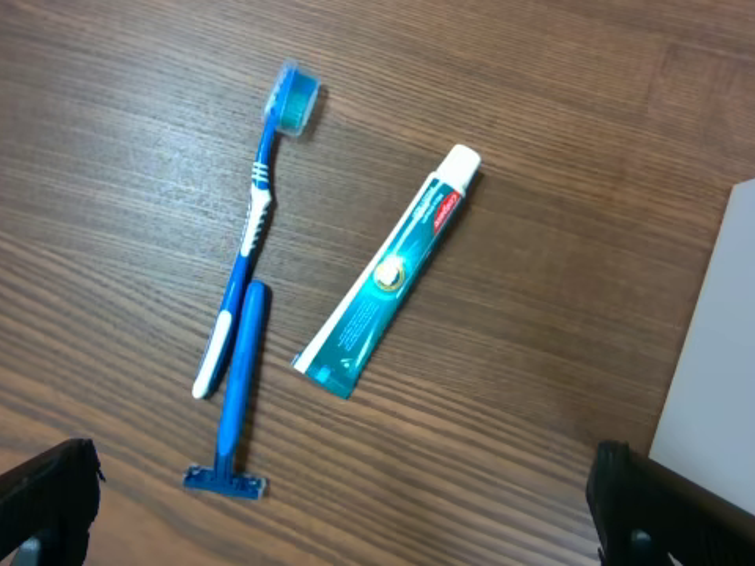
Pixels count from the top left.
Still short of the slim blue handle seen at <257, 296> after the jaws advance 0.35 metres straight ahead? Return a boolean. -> False
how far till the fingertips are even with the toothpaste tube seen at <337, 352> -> 0.152 metres.
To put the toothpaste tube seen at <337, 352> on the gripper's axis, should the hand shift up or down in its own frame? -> Down.
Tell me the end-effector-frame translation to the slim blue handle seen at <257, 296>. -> 0.046 metres left, 0.051 metres down, 0.167 metres forward.
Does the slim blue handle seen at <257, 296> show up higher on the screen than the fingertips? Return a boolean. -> True.
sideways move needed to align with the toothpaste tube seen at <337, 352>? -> 0.004 metres left.
